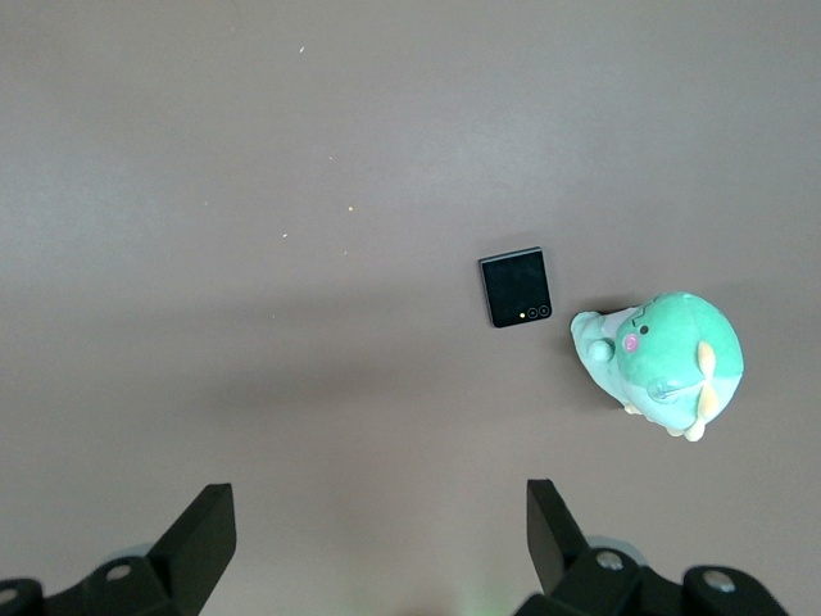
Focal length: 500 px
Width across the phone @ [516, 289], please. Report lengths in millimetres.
Around 72 mm
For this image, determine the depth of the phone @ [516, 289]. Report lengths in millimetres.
Around 573 mm
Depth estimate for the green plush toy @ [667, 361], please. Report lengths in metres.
Around 0.426 m
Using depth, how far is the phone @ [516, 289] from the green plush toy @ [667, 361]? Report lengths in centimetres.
Around 19.1 cm
